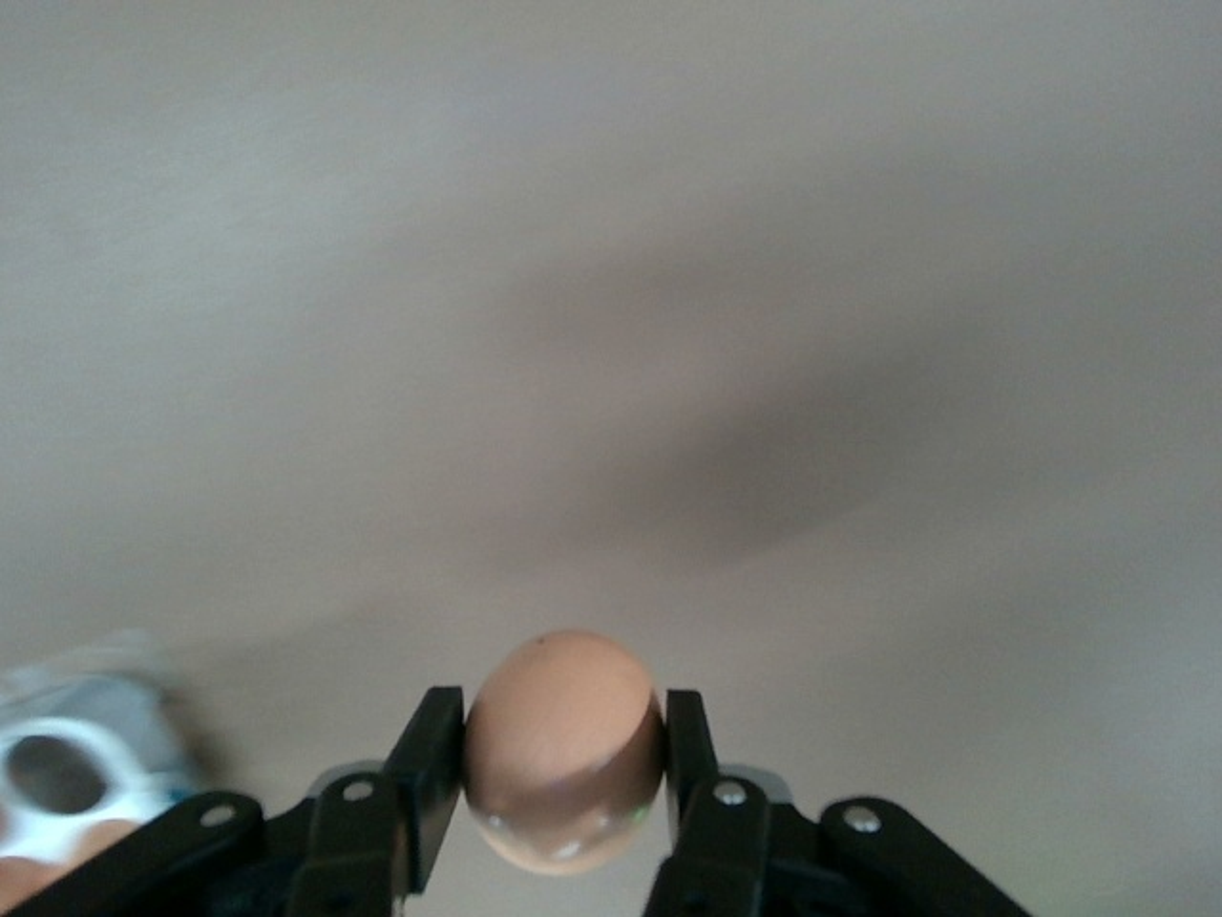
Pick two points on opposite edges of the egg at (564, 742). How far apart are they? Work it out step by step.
Physical span ≈ 4.8 cm
Opposite edges: (564, 631), (564, 874)
Span in pixels = 874 - 631 = 243 px
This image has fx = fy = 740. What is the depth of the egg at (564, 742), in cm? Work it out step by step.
Depth = focal length * physical span / span in pixels = 740 * 4.8 / 243 = 14.6 cm
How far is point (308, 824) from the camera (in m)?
0.11
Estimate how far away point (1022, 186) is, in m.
0.28
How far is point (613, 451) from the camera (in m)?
0.29
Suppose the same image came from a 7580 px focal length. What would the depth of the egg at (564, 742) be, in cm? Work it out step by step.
Depth = focal length * physical span / span in pixels = 7580 * 4.8 / 243 = 149.7 cm
